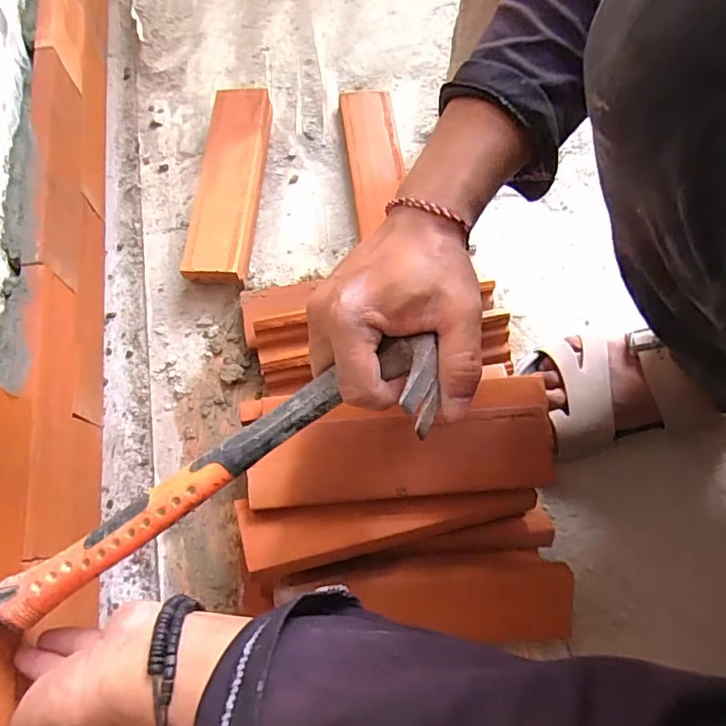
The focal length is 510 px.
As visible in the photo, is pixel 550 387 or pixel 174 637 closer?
pixel 174 637

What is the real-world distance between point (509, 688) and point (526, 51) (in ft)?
1.020

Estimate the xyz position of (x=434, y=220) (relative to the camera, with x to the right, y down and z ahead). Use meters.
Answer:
(0.038, -0.078, 0.286)

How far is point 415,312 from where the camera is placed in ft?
0.893

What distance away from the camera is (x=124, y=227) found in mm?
550

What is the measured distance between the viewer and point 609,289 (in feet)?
1.812

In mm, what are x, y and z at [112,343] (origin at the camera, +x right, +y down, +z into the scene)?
(-260, -20, 512)

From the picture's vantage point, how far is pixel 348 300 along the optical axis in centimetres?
27.3

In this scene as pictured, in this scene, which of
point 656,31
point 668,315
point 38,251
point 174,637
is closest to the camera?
point 656,31

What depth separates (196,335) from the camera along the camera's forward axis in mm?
508

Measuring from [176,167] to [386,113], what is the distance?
9.61 inches

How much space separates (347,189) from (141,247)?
0.234 meters

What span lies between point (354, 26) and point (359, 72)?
0.073 m

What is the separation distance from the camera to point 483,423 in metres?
0.402

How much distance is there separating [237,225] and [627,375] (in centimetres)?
38.7

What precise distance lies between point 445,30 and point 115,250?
1.553 ft

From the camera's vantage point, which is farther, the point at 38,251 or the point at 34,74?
the point at 34,74

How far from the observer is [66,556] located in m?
0.294

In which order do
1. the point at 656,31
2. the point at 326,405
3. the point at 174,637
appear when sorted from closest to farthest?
1. the point at 656,31
2. the point at 174,637
3. the point at 326,405

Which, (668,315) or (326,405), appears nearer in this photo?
(326,405)

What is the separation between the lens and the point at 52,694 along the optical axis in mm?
227

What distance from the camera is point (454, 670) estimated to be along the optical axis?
227 millimetres

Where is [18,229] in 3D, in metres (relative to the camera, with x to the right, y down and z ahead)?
(-0.288, -0.112, 0.408)
